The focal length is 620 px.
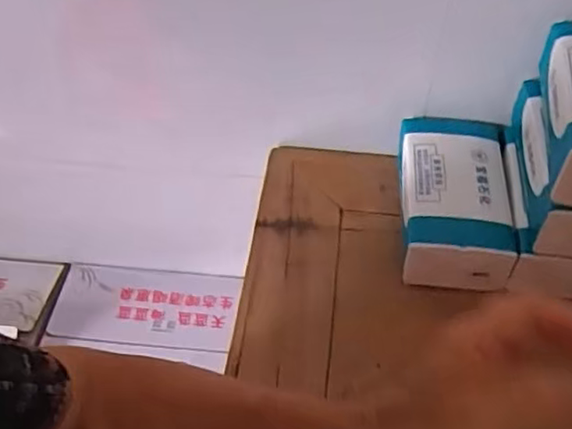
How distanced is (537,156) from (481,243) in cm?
8.2

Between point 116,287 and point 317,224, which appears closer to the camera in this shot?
point 317,224

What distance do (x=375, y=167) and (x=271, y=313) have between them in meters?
0.20

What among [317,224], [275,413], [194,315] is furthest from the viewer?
[194,315]

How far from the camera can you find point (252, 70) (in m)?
1.55

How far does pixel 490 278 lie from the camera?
0.51 metres

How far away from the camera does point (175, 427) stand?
14.22 inches

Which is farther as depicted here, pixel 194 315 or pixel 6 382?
pixel 194 315

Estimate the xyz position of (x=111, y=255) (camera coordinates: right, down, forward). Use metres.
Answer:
(-0.238, 0.056, 0.864)

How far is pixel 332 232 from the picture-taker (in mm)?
579

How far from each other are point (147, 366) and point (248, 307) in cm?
17.3

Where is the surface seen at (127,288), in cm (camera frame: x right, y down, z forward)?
(-20.7, 9.7, 82.9)

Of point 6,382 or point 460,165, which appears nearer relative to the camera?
point 6,382

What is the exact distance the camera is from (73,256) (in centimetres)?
86.5

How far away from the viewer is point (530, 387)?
11.66 inches

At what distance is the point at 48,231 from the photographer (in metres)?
0.86

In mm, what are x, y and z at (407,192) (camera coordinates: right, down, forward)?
(106, -19, 537)

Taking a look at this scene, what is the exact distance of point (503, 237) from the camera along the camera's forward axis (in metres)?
0.50

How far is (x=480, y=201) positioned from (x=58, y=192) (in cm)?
57.0

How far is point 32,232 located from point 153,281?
17.4cm

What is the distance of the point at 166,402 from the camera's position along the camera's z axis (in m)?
0.36

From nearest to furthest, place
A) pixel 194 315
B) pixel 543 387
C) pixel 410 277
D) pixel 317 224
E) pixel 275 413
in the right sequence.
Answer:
pixel 543 387
pixel 275 413
pixel 410 277
pixel 317 224
pixel 194 315

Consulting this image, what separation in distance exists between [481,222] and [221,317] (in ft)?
1.34
